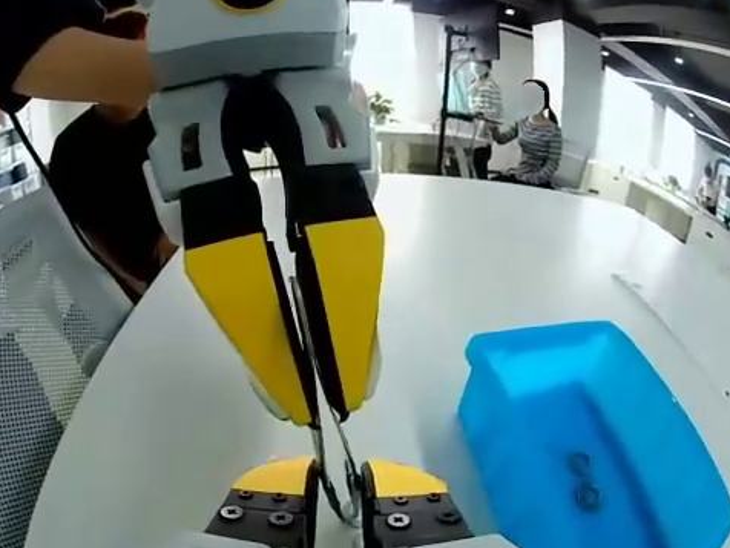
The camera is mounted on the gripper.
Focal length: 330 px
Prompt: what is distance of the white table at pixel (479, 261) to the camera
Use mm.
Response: Looks like 351 mm.

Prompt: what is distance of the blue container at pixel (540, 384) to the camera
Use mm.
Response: Looks like 178 mm.

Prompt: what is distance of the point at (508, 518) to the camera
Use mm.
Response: Looks like 104 mm.

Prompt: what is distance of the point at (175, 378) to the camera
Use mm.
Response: Looks like 185 mm.

